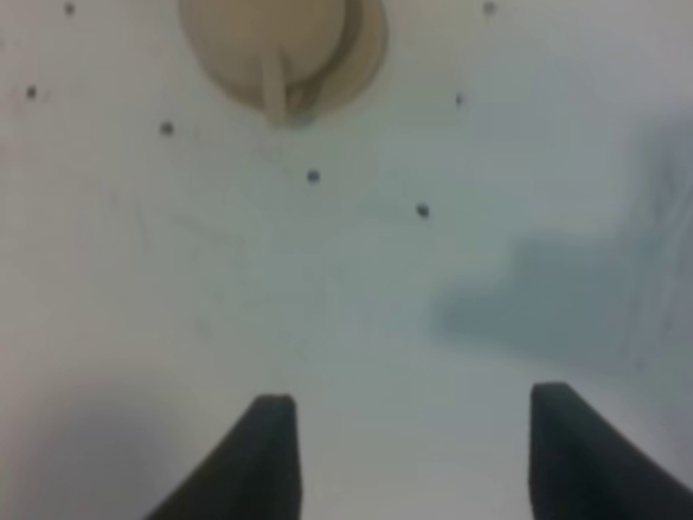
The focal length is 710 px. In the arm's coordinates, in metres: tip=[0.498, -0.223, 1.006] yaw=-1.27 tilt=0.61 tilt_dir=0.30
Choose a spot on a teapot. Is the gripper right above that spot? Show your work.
Teapot: at (263, 8)
Going straight down, the gripper lands at: (384, 405)
Error right in the image ~ -0.060 m
Error up in the image ~ 0.194 m
Image right, in the arm's axes = (cos(yaw), sin(yaw)) = (cos(-1.27), sin(-1.27)) = (0.296, -0.955)
Image up, in the arm's axes = (-sin(yaw), cos(yaw)) = (0.955, 0.296)
Move = error right * image right + error up * image up = -0.060 * (0.296, -0.955) + 0.194 * (0.955, 0.296) = (0.168, 0.115) m
Target = tip + move = (0.498, -0.223) + (0.168, 0.115) = (0.666, -0.108) m
Distance to move = sqrt(0.168**2 + 0.115**2) = 0.204 m
Lined up (within 0.02 m)? 0.204 >= 0.02, so no
